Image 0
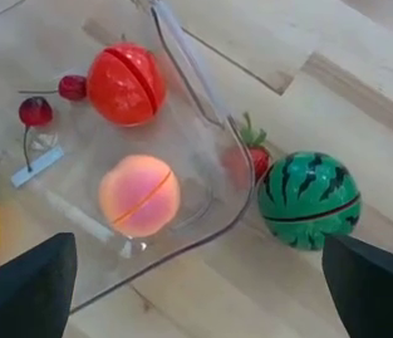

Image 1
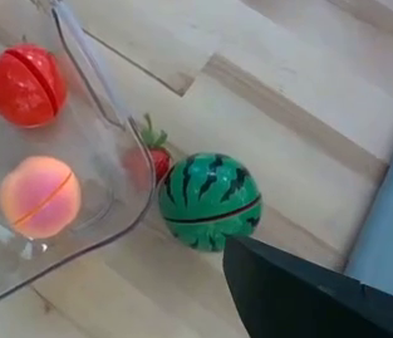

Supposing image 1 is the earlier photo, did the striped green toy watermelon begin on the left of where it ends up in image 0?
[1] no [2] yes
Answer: [2] yes
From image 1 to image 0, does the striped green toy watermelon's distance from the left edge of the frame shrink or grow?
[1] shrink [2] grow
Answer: [2] grow
